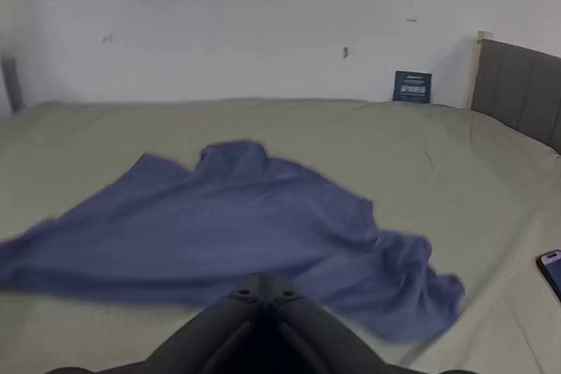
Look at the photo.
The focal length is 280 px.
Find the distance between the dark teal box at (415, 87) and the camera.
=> Around 1.102m
